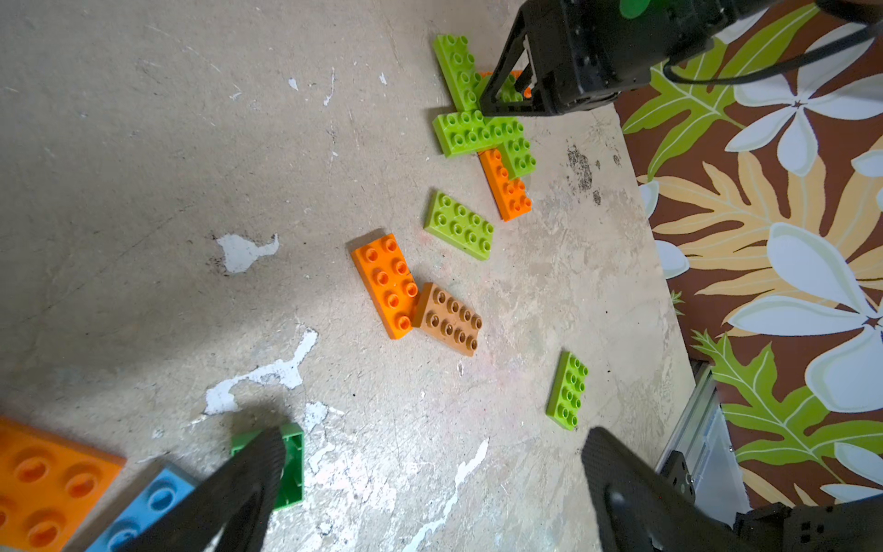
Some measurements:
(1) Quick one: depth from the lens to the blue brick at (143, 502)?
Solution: 13.2 cm
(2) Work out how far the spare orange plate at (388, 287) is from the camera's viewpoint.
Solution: 21.1 cm
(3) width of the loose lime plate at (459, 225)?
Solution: 3.2 cm
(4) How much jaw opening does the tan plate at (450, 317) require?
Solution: 3.2 cm
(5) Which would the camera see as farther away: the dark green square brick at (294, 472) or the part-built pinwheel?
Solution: The part-built pinwheel
